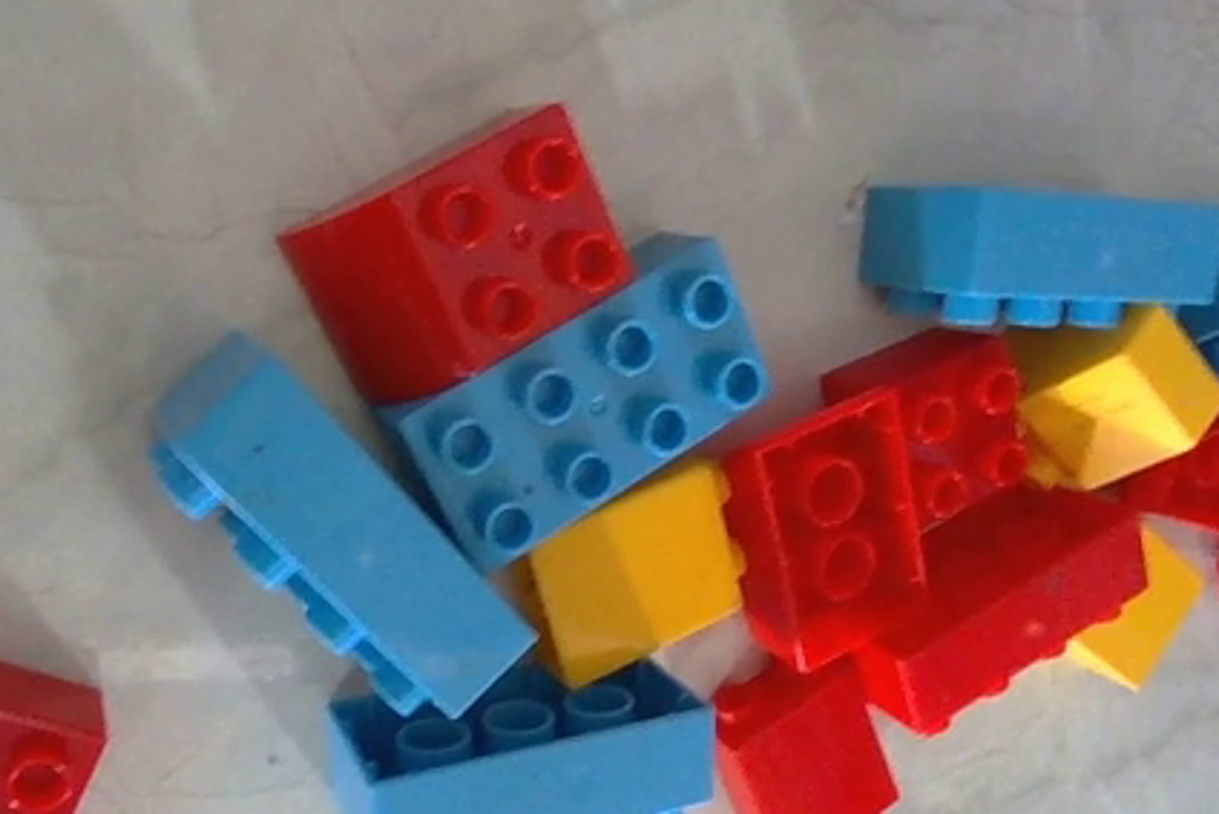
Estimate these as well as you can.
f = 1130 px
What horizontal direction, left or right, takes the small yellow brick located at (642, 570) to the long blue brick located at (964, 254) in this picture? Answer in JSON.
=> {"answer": "right"}
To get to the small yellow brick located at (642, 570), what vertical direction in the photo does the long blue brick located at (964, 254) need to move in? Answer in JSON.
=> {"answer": "down"}
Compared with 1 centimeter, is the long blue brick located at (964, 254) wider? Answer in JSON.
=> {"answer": true}
